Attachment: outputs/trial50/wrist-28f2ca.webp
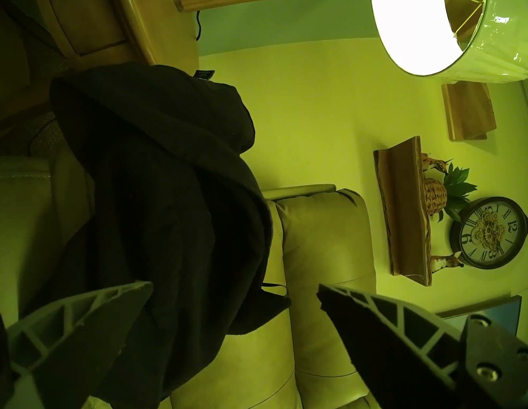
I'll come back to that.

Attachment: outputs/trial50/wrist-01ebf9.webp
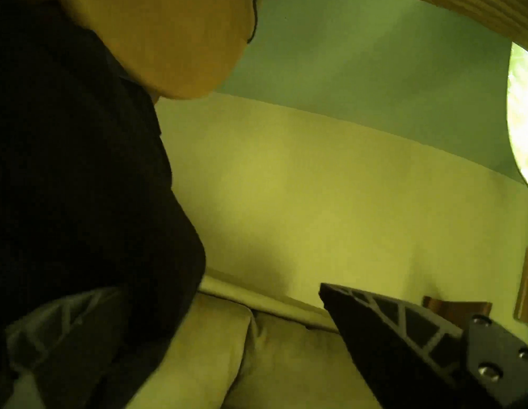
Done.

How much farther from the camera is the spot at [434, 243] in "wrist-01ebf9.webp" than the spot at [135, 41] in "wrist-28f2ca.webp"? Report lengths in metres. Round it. 0.64 m.
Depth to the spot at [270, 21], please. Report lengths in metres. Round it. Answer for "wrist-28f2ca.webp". About 1.06 m.
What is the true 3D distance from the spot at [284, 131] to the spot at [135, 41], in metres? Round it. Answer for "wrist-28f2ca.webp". About 1.00 m.
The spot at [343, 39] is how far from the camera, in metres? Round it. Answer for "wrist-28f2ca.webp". About 1.25 m.
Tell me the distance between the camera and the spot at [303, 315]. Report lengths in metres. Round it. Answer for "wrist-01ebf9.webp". About 0.47 m.
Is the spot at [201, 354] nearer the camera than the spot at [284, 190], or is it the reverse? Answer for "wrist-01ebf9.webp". The spot at [201, 354].
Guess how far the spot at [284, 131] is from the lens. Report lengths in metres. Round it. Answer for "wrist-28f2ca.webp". About 1.24 m.
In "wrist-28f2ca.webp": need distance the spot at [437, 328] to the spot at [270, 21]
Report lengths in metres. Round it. About 1.28 m.
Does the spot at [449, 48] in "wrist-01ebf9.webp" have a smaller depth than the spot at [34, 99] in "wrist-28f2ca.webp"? Nope.
